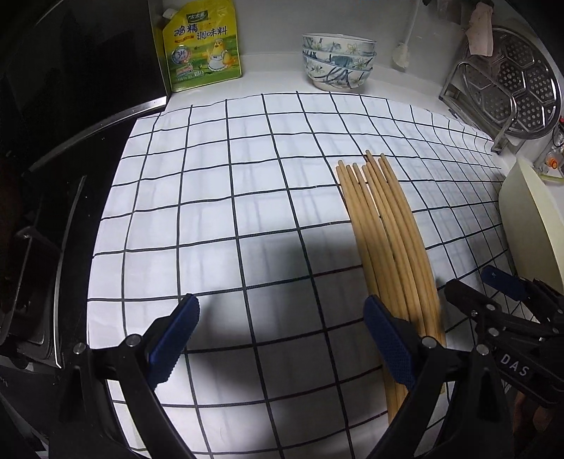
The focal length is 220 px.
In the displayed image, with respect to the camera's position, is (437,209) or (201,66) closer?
(437,209)

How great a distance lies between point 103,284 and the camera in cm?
12.4

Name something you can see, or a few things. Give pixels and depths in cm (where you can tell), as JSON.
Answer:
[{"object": "counter", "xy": [275, 67], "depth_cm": 31.7}, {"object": "yellow seasoning pouch", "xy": [201, 42]}]

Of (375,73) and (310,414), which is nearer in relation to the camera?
(310,414)

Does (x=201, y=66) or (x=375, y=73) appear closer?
(x=201, y=66)

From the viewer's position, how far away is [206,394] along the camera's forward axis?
106 millimetres

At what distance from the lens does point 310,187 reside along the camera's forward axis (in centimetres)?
18.7

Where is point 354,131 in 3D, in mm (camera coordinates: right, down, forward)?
(90, -130, 234)

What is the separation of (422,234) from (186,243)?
207 millimetres

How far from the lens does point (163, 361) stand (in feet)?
0.22

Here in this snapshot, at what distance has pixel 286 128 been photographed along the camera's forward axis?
0.730ft

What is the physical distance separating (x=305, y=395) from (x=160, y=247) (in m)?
0.15

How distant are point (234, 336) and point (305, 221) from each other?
0.332ft

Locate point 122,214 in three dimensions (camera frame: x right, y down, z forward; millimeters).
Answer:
(-144, -20, 157)

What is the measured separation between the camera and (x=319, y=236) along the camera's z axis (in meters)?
0.17

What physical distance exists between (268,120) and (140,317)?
23.5 centimetres

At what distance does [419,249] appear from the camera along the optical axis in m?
0.16

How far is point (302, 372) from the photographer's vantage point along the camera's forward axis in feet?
0.39
